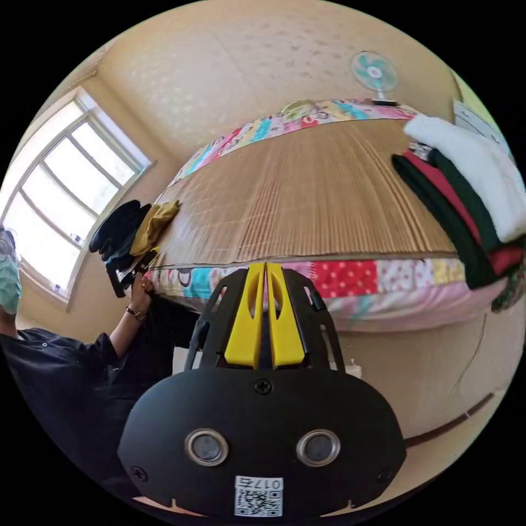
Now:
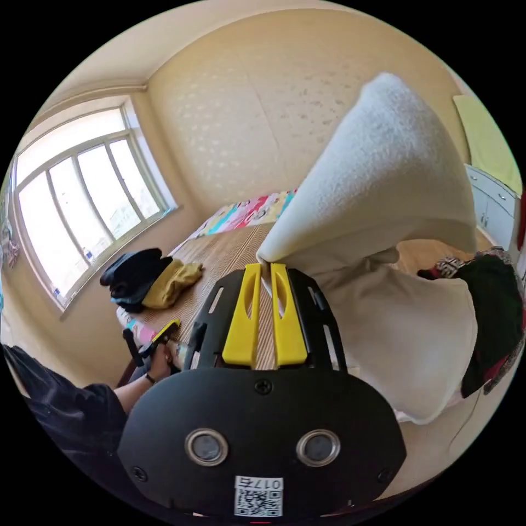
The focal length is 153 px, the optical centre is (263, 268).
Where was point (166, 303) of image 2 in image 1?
[148, 242]
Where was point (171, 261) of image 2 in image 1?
[150, 207]
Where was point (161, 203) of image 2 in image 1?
[135, 166]
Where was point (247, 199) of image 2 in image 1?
[221, 136]
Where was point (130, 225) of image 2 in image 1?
[109, 197]
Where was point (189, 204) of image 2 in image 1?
[163, 157]
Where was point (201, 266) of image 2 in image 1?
[178, 202]
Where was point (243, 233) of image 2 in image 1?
[216, 163]
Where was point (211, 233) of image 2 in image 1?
[187, 175]
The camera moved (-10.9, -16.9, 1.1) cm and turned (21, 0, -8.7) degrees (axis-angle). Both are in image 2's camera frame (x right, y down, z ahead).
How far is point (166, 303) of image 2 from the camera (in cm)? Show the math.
Match in image 1: (148, 242)
Lens distortion: too large to triangulate
Depth ≈ 75.1 cm
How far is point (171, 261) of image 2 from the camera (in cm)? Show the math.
Match in image 1: (150, 207)
Lens distortion: too large to triangulate
Depth ≈ 105.5 cm
